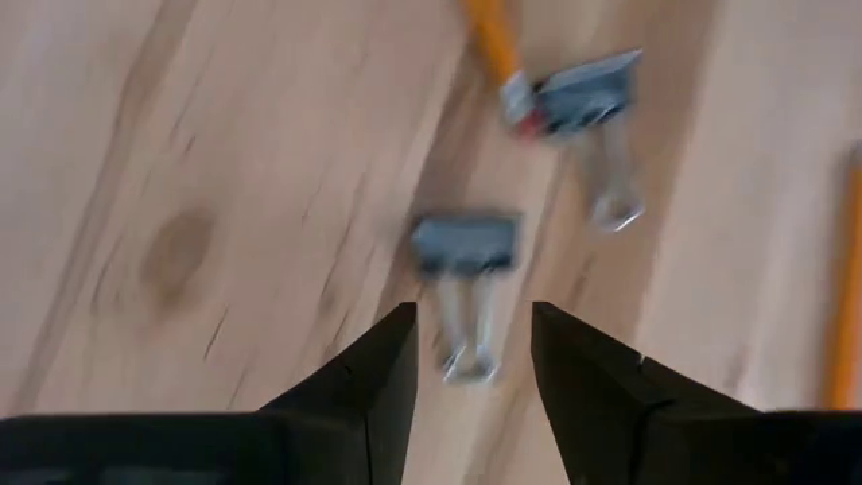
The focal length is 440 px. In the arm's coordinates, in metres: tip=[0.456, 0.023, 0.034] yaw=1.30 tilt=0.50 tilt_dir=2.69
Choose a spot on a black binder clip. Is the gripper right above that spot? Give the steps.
Black binder clip: at (463, 248)
Spot straight below the gripper: (461, 313)
Error right in the picture ≈ -0.001 m
Error up in the picture ≈ 0.021 m
Picture right, in the arm's axes = (cos(yaw), sin(yaw)) = (cos(1.30), sin(1.30)) = (0.267, 0.964)
Picture up, in the arm's axes = (-sin(yaw), cos(yaw)) = (-0.964, 0.267)
Move = error right × picture right + error up × picture up = -0.001 × (0.267, 0.964) + 0.021 × (-0.964, 0.267) = (-0.021, 0.005) m
Goal = tip + move = (0.456, 0.023) + (-0.021, 0.005) = (0.435, 0.028) m
Distance to move = √((-0.021)² + 0.005²) = 0.022 m
Lined up (within 0.02 m)? 0.022 ≥ 0.02, so no
